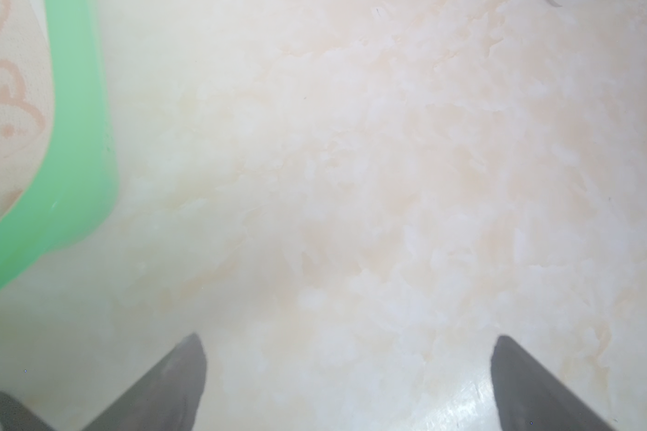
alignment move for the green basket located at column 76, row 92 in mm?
Left 97 millimeters / up 63 millimeters
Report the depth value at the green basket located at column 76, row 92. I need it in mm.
113 millimeters
